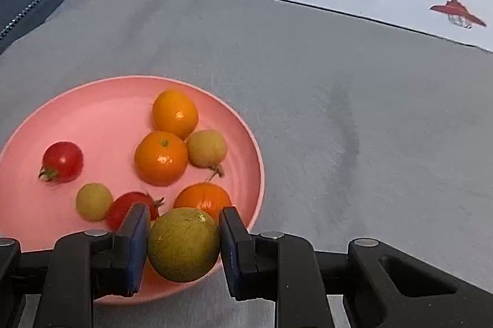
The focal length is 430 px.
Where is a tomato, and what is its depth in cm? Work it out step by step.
Pixel: (64, 159)
Endpoints: (43, 158), (82, 167)
Size in the image = √((82 − 43)² + (167 − 158)²) = 40 px
Real size ≈ 3.0 cm
Distance = focal length × real size / size in the image = 430 × 3.0 / 40 = 32.2 cm
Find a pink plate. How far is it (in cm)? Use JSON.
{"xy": [105, 115], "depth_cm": 35.6}
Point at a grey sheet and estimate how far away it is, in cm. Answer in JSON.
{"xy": [422, 143], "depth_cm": 32.6}
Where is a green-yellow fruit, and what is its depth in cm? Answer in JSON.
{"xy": [184, 238], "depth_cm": 12.3}
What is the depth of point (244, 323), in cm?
23.8
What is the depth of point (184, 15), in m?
0.46
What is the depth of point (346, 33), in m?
0.43
